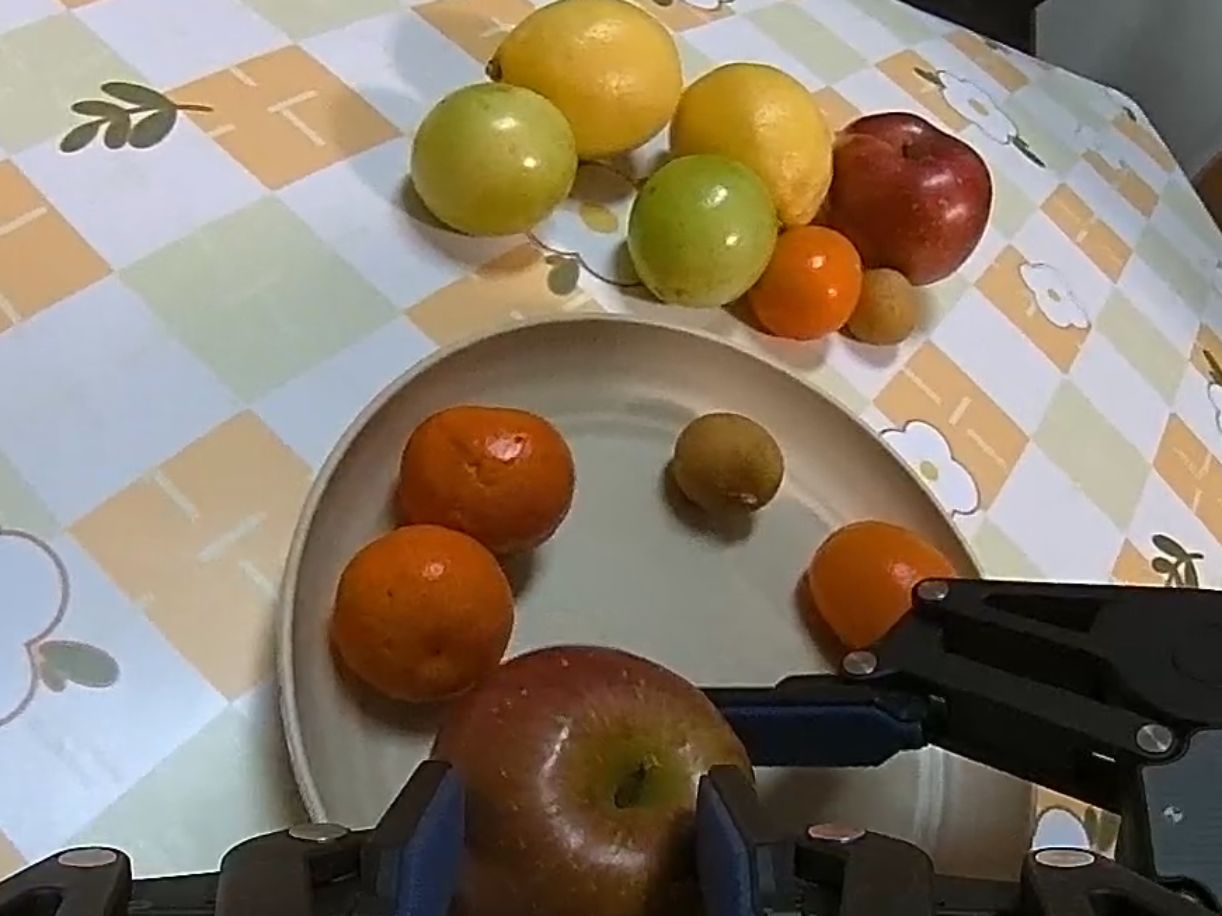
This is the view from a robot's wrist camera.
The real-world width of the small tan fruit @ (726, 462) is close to 30 mm.
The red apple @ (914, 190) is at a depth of 329 mm.
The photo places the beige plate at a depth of 266 mm.
